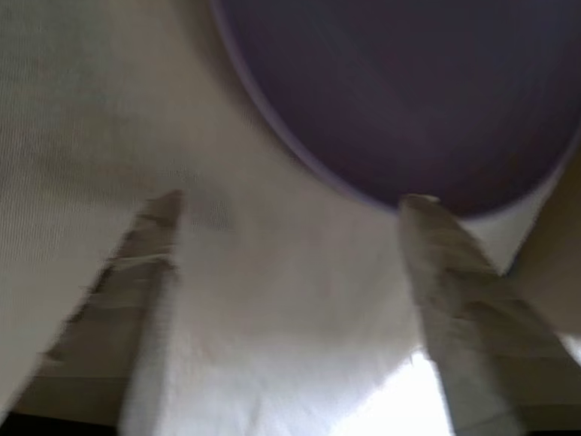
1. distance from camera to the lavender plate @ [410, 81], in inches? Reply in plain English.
The depth of the lavender plate @ [410, 81] is 8.4 inches.
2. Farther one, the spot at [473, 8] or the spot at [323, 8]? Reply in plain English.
Of the two, the spot at [473, 8] and the spot at [323, 8], the farther is the spot at [473, 8].
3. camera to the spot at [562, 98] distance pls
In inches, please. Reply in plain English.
The photo places the spot at [562, 98] at a depth of 9.7 inches.
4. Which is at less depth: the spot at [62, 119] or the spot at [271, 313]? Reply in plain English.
Out of the spot at [62, 119] and the spot at [271, 313], closest to the camera is the spot at [62, 119].
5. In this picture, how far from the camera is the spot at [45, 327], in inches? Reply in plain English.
From the lens, the spot at [45, 327] is about 7.5 inches away.
